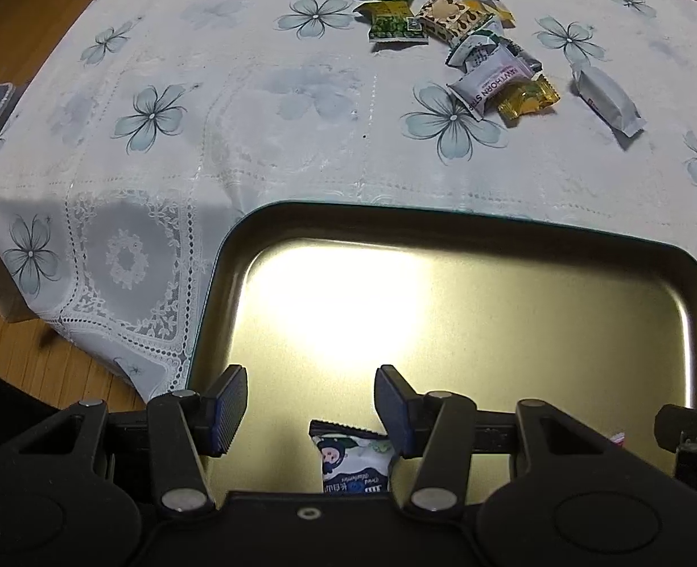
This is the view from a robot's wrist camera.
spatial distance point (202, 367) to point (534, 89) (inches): 12
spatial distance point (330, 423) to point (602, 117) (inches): 12
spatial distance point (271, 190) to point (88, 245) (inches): 7
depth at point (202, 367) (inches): 9
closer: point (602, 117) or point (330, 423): point (330, 423)
